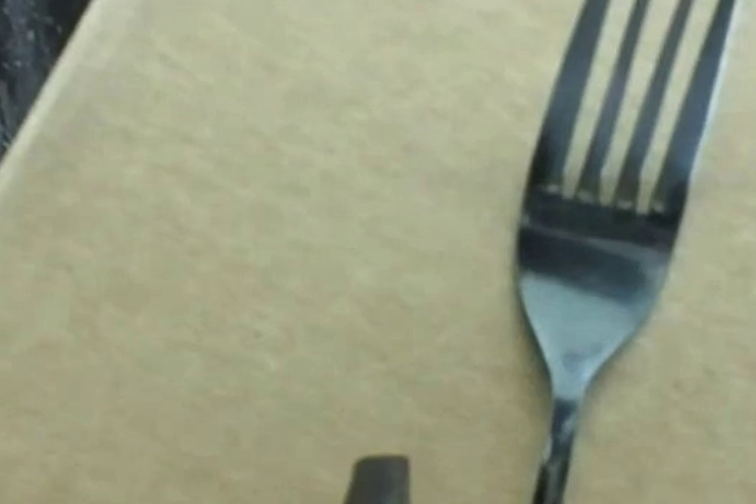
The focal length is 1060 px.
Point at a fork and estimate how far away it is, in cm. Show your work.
Pixel: (594, 242)
Edges: (517, 275), (649, 311)
Apparent size = √((649 − 517)² + (311 − 275)²) = 137 px
Physical size ≈ 2.3 cm
Depth = focal length × physical size ÷ apparent size = 1060 × 2.3 ÷ 137 = 17.8 cm
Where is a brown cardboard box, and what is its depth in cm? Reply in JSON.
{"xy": [216, 318], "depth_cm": 17.4}
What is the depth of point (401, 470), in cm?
15.0
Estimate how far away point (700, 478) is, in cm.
18.5
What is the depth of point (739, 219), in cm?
17.7
